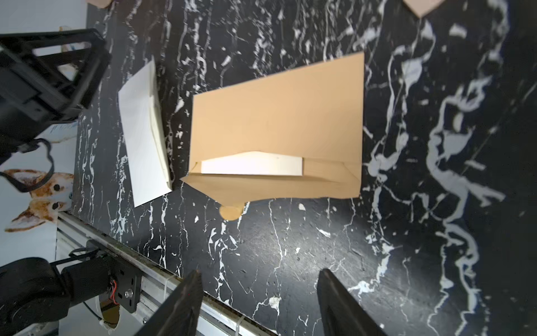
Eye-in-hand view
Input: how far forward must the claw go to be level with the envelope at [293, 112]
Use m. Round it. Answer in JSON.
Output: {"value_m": 0.14}
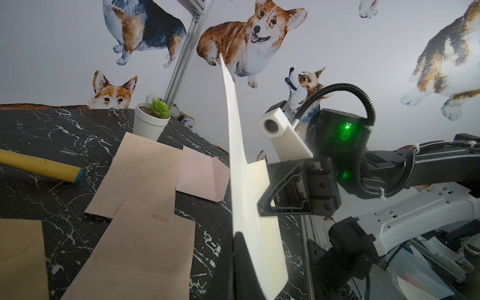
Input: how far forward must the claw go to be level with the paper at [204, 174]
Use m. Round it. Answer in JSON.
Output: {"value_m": 0.36}
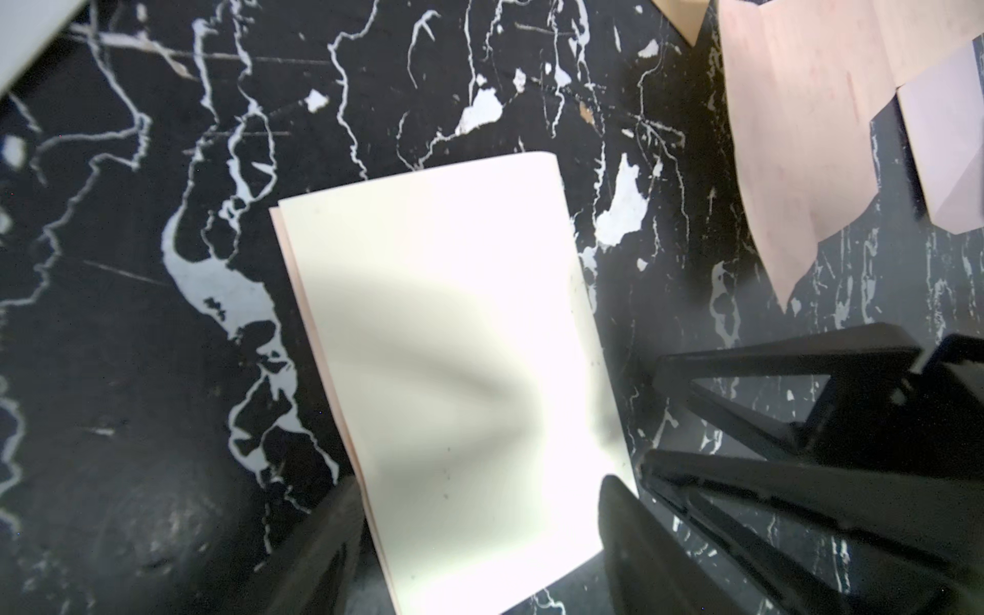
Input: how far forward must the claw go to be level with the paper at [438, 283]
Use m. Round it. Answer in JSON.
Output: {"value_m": 0.04}
